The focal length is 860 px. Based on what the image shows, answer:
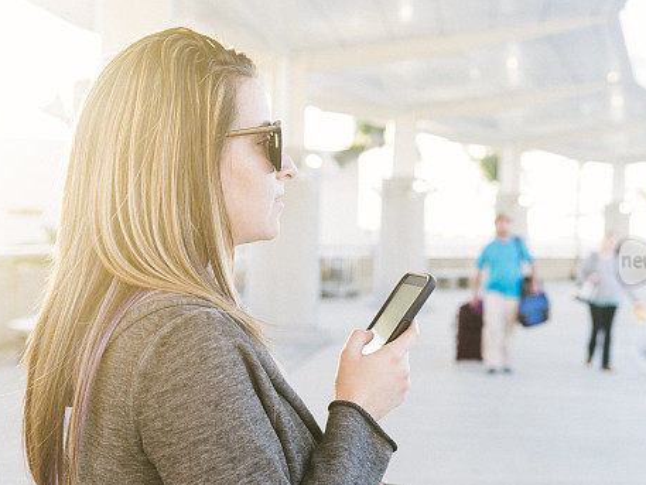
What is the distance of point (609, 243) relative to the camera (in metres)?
10.0

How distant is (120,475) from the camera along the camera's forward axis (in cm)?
113

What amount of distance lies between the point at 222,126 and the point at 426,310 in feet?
53.9

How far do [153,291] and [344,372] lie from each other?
0.35m

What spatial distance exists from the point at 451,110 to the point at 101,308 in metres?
17.9

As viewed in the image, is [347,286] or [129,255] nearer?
[129,255]

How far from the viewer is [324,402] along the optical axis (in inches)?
325

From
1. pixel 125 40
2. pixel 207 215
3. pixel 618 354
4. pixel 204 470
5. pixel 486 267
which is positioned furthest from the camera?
pixel 618 354

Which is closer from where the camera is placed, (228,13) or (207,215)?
(207,215)

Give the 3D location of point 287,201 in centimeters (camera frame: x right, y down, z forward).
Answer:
(-53, -61, 1305)

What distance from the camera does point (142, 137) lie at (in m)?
1.21

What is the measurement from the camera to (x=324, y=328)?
14121 millimetres

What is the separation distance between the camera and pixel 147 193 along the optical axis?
1.20 metres

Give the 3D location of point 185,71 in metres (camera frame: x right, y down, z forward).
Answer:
(-0.19, -0.24, 1.24)

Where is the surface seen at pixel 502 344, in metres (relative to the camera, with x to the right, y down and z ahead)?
(2.14, 1.21, 10.20)

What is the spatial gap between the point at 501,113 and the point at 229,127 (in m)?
20.7

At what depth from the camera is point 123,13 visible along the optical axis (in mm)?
6702

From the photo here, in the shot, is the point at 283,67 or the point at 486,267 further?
the point at 283,67

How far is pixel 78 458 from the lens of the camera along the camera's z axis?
3.87 ft

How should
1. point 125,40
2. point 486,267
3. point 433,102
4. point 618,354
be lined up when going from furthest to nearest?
point 433,102 > point 618,354 > point 486,267 > point 125,40

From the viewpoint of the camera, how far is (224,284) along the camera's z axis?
129 cm

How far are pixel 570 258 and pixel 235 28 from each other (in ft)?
79.7

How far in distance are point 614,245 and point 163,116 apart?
31.4ft
